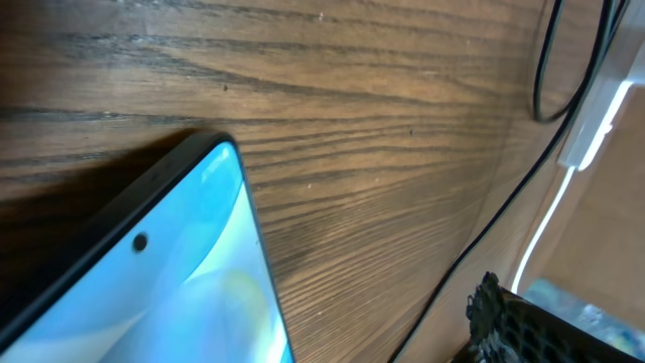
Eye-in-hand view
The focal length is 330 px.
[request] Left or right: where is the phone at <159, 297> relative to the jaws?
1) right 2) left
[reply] 2)
